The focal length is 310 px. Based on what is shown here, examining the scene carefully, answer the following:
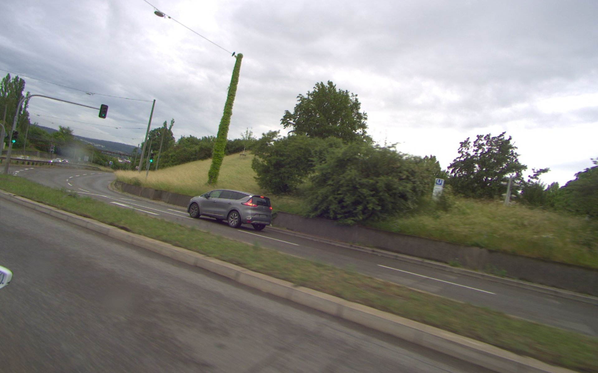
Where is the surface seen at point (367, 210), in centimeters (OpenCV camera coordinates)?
(313, 70, 1437)

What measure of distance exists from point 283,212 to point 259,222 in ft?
12.2

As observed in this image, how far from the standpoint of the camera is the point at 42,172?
117 feet

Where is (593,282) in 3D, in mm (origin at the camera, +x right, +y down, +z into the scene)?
(9221, 2647, 9668)

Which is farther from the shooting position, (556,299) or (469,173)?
(469,173)

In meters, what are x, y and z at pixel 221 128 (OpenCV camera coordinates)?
(-6.01, -4.88, 23.35)

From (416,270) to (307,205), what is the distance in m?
8.46

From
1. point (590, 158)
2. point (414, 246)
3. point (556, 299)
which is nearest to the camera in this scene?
point (556, 299)

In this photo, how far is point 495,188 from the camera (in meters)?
37.8

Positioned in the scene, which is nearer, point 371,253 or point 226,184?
point 371,253

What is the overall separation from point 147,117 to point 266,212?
36.3 metres

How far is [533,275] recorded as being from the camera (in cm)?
1050

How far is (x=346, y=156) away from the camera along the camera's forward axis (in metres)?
14.7

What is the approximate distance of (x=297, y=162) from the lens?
1844cm

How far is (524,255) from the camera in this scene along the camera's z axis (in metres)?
10.7

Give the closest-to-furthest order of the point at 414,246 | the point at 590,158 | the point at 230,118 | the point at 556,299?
the point at 556,299
the point at 414,246
the point at 590,158
the point at 230,118

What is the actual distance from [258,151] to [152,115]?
30.4 metres

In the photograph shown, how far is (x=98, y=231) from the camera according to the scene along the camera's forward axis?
288 inches

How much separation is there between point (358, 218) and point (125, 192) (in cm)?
2487

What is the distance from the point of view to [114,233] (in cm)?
696

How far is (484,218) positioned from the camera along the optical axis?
1357 cm

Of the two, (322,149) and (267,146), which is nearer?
(322,149)

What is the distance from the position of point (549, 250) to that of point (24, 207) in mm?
17342
